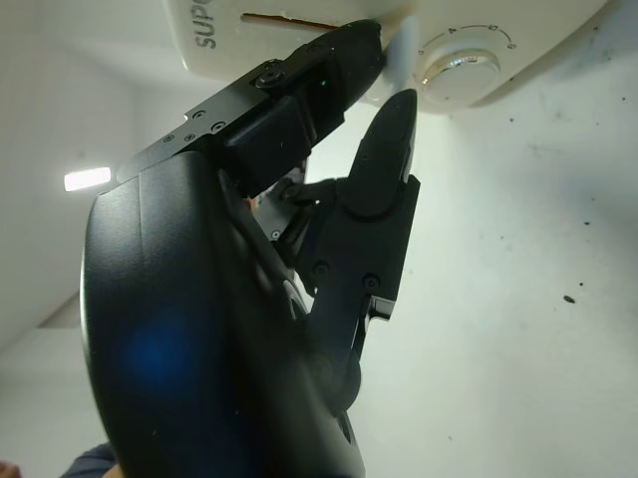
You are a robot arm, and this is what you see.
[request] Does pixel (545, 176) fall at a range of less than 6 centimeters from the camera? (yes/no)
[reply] no
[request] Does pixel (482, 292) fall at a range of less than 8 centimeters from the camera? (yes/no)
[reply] no
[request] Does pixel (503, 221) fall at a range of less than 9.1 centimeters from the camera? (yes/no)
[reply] no
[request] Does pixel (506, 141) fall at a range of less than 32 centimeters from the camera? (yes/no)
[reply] yes
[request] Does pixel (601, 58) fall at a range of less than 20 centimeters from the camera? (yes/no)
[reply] yes
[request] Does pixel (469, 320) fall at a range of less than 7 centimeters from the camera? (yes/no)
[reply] no
